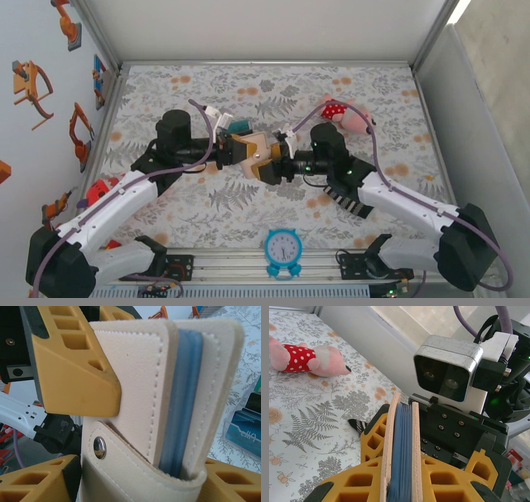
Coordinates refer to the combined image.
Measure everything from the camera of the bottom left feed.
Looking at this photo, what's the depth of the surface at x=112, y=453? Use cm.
6.3
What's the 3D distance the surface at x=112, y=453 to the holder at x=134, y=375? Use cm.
3.1
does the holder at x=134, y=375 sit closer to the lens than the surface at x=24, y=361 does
Yep
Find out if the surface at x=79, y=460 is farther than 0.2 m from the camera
Nope
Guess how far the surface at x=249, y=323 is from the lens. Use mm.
469
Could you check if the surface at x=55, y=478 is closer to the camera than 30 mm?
Nope
